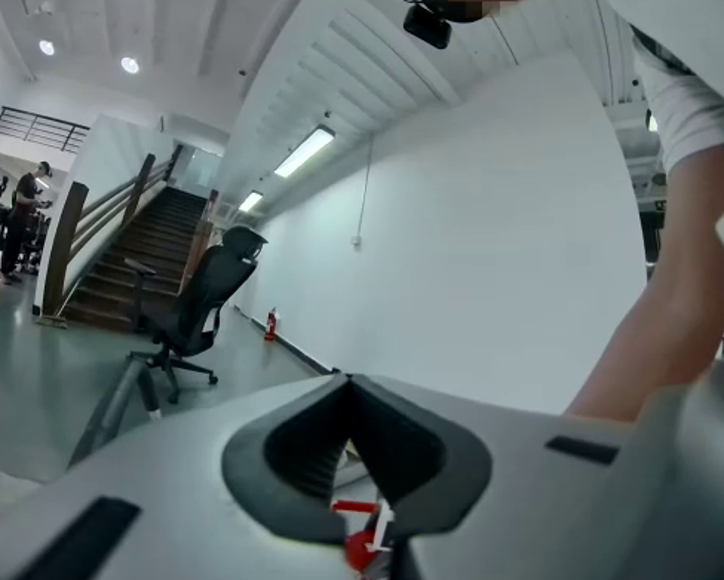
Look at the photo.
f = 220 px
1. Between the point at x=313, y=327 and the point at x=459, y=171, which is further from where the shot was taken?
point at x=313, y=327
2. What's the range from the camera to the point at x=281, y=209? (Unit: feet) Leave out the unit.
12.1
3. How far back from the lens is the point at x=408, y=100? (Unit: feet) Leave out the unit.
5.2
